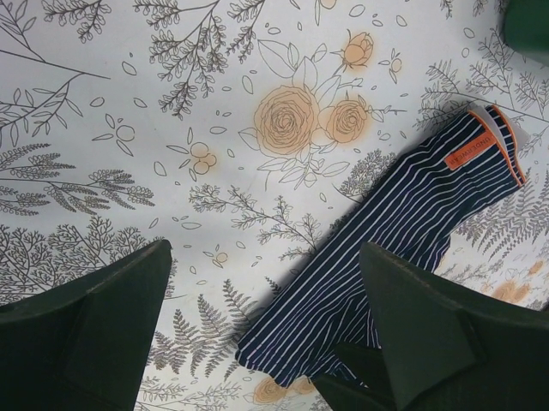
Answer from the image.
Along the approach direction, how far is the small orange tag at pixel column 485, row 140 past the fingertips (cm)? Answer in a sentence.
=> Only counting the approach direction, the small orange tag at pixel column 485, row 140 is forward of the fingertip plane by 8 centimetres.
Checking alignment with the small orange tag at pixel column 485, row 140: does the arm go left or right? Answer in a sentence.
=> With the gripper as reference, the small orange tag at pixel column 485, row 140 sits to the right.
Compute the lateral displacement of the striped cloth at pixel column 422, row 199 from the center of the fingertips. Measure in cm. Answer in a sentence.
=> The lateral shift required before the jaws line up with the striped cloth at pixel column 422, row 199 is 11 centimetres to the right.
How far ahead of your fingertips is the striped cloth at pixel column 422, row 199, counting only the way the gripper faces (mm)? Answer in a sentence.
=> In the gripper's forward direction, the gap from the tips to the striped cloth at pixel column 422, row 199 measures 78 millimetres.
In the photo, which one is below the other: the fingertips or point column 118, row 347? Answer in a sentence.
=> In the photo, point column 118, row 347 is below the fingertips.
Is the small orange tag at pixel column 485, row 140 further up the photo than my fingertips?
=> Yes.
